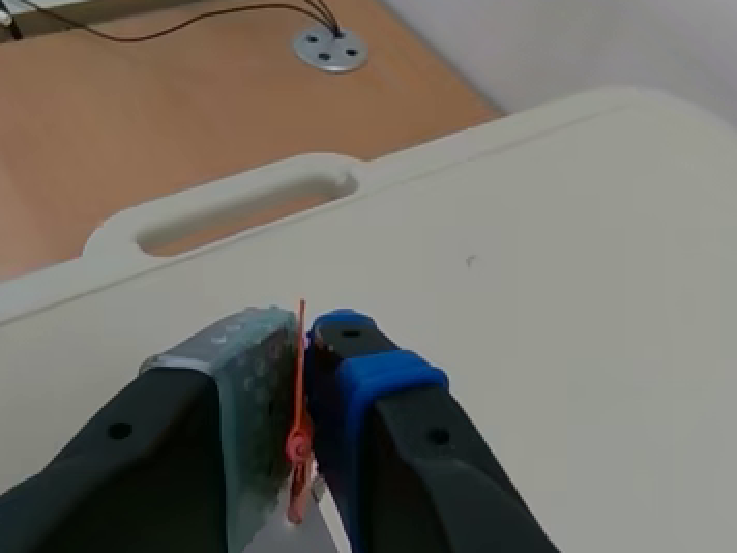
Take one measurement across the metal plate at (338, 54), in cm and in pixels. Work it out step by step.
Physical size ≈ 7.2 cm
Opposite edges: (293, 43), (366, 55)
Apparent size = √((366 − 293)² + (55 − 43)²) = 74 px
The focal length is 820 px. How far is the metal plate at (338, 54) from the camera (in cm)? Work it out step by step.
Distance from the camera = focal length × physical size / apparent size = 820 × 7.2 / 74 = 79.8 cm
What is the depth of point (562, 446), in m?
0.297
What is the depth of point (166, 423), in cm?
9.0
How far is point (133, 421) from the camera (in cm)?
9.0
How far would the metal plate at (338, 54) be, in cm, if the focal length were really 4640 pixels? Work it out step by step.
Distance from the camera = focal length × physical size / apparent size = 4640 × 7.2 / 74 = 451.5 cm
